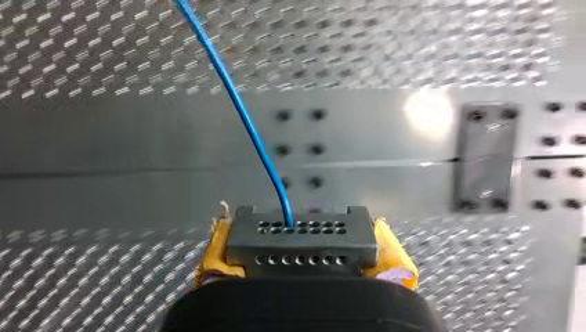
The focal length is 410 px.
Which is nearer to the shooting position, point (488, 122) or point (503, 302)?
point (488, 122)

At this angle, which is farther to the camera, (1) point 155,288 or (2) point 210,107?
(1) point 155,288

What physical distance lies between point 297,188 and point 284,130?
0.06m

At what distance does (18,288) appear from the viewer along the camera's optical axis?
0.39 metres

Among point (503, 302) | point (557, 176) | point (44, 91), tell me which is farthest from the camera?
point (503, 302)

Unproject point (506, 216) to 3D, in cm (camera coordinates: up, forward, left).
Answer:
(-3.7, 39.3, -19.9)

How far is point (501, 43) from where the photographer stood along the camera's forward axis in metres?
0.36

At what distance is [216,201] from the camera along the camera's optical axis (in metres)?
0.38

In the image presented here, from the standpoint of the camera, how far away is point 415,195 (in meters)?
0.39

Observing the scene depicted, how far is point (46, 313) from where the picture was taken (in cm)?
39.6

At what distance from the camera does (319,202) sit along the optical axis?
1.262 feet

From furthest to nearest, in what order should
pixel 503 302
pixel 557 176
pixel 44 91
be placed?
pixel 503 302
pixel 557 176
pixel 44 91

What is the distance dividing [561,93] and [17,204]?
0.50 metres

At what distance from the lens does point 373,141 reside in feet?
1.23

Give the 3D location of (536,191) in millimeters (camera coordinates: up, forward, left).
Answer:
(-13, 389, -225)

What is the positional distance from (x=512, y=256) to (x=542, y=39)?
7.86 inches

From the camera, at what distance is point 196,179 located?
1.235 feet

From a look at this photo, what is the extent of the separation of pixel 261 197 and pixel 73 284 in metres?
0.20

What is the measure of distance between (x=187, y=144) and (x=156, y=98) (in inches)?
1.82

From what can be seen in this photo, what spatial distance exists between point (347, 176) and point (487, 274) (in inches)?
6.66

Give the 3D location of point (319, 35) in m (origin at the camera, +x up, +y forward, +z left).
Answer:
(0.121, 0.354, -0.021)

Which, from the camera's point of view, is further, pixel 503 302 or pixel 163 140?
pixel 503 302

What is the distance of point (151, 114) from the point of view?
363 mm
